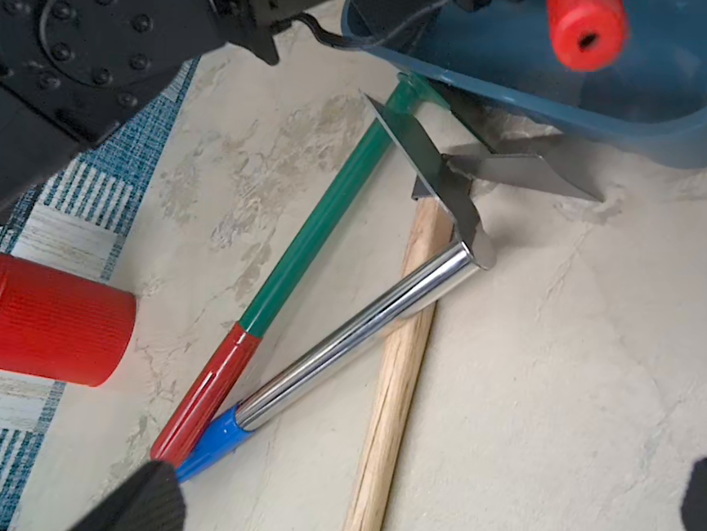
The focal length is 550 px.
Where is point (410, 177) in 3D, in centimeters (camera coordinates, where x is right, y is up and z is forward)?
(5.0, 7.0, 45.2)

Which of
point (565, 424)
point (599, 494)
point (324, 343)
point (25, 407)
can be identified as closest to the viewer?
point (599, 494)

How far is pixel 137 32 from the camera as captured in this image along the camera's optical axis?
7.62 inches

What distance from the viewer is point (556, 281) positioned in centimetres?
32.8

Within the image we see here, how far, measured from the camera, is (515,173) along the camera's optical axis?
1.151 ft

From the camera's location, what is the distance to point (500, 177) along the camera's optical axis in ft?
1.213

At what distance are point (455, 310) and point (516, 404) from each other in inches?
2.95

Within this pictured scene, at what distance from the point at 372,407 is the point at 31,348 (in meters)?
0.428

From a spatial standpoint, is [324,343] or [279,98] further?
[279,98]

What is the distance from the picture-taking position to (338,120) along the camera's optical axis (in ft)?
1.809

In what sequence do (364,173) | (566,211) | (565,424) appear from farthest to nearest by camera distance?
(364,173) > (566,211) > (565,424)

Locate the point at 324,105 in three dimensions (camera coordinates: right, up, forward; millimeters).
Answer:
(-28, 160, 579)

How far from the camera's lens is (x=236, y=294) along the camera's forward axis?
0.573 m

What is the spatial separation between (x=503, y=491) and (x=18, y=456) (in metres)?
0.719

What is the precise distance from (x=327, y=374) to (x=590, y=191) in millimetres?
219

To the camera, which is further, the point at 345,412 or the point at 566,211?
the point at 345,412

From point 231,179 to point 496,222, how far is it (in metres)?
0.380

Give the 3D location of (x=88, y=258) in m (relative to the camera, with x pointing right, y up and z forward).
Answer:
(-0.362, 0.016, 0.837)

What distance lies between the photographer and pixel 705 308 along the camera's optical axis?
0.263 meters

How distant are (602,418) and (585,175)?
13.7 cm

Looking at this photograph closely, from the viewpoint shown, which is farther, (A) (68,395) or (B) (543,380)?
(A) (68,395)

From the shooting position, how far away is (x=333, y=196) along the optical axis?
456mm

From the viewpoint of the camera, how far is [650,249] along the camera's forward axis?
0.955ft
